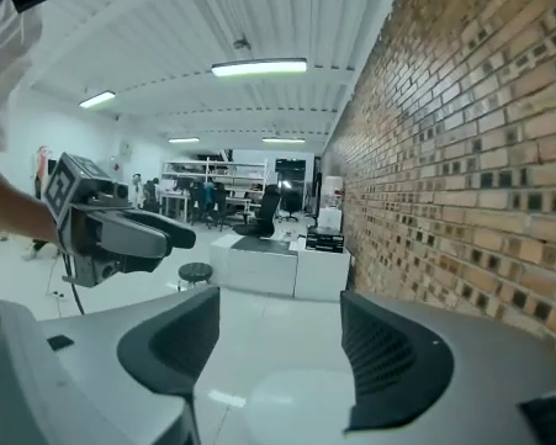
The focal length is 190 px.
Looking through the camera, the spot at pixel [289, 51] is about 184.1 cm away.
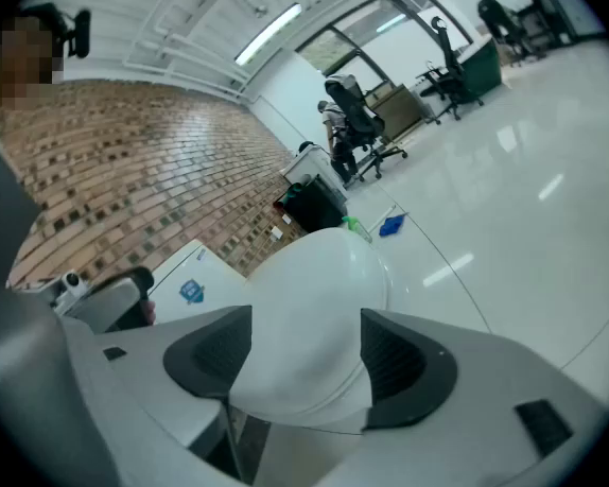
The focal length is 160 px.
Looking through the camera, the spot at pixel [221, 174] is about 104.8 cm away.
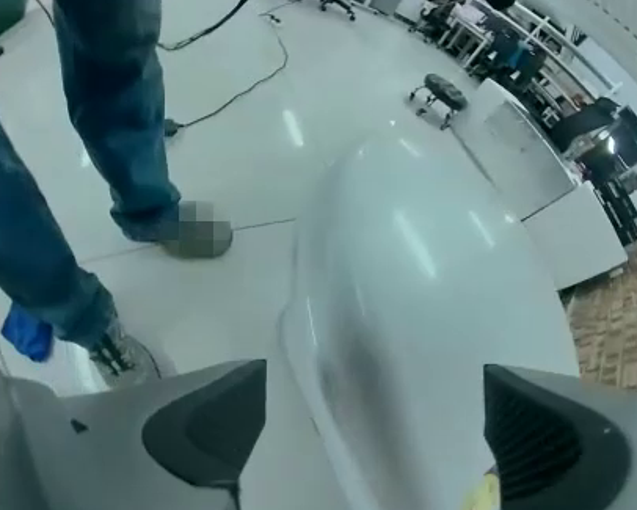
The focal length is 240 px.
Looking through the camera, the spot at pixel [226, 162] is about 71.7 cm away.
